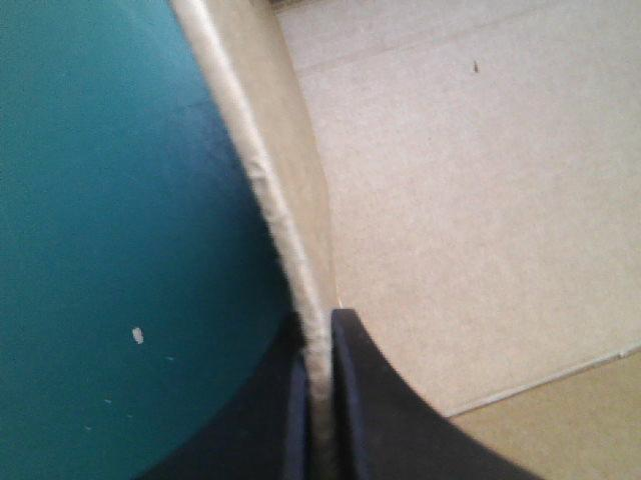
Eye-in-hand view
How far are pixel x=368, y=266 and pixel x=196, y=120 from each other (meters)? Round it. Use a full sentence.
=> The distance from pixel x=368, y=266 to pixel x=196, y=120 is 0.09m.
Find the depth of pixel x=141, y=155. Answer in meters. Round it. Use a full sentence.
=> From the lens, pixel x=141, y=155 is about 0.20m away.
Work out how far pixel x=144, y=323 is from the camera's viewpoint. Answer in meters. Round it. Use a full sentence.
=> By my estimate, pixel x=144, y=323 is 0.20m from the camera.
Estimate the true distance between pixel x=144, y=323 and pixel x=120, y=374. Answer in meters. Round it. Use a full sentence.
=> Going straight from pixel x=144, y=323 to pixel x=120, y=374 covers 0.02m.
Quick one: depth of pixel x=480, y=399 (meters)? Round it. Use a full sentence.
=> The camera is separated from pixel x=480, y=399 by 0.22m.
Give me the range from the camera to pixel x=368, y=266. Answer in meters. Round it. Use a full sentence.
=> Pixel x=368, y=266 sits 0.21m from the camera.
